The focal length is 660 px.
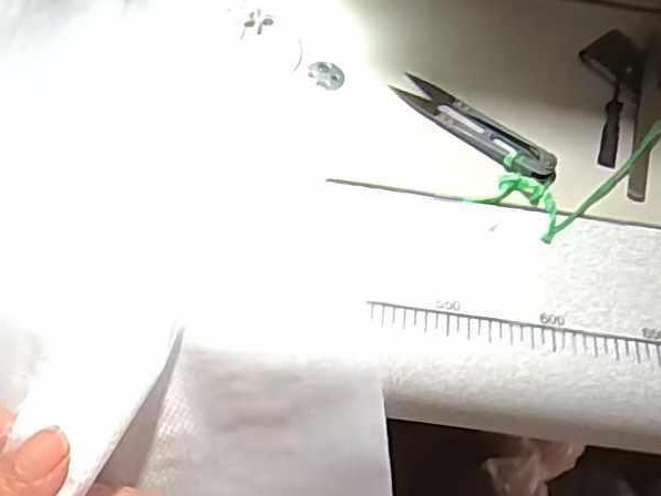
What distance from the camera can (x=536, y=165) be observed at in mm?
344

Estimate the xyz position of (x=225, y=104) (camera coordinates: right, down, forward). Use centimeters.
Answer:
(-5.3, -7.2, 33.4)

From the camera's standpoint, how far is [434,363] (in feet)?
0.969

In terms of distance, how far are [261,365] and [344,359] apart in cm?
3.7

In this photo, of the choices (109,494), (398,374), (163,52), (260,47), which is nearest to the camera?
(109,494)

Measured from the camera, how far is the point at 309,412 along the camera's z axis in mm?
302

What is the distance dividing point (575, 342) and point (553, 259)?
0.143 ft

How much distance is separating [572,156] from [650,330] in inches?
4.10

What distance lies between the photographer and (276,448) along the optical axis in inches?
12.08

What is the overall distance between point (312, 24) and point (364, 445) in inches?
9.51

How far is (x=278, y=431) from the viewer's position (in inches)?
12.01

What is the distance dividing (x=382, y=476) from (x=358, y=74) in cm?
21.9

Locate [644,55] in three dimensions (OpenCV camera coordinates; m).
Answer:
(0.189, -0.116, 0.392)

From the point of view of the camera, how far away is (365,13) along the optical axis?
0.400m

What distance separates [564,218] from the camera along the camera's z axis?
0.336 m

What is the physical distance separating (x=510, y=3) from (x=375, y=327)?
0.242m

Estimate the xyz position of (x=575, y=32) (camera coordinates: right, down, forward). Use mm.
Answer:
(151, -133, 404)

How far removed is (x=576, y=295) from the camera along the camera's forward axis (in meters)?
0.317

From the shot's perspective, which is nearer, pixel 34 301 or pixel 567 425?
pixel 34 301

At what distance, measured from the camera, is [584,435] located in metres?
0.305

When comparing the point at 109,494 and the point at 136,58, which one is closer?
the point at 109,494

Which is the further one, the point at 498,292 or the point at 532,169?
the point at 532,169

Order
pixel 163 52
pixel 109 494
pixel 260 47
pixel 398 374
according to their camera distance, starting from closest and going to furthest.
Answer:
1. pixel 109 494
2. pixel 398 374
3. pixel 163 52
4. pixel 260 47
